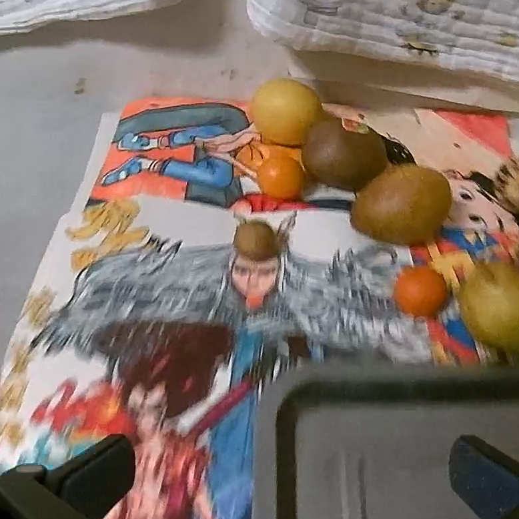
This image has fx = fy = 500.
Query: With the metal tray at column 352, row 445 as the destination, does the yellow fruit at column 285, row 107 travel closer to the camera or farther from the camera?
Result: closer
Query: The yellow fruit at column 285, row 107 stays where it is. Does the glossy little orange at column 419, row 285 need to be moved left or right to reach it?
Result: left
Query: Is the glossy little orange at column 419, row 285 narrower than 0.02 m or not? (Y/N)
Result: N
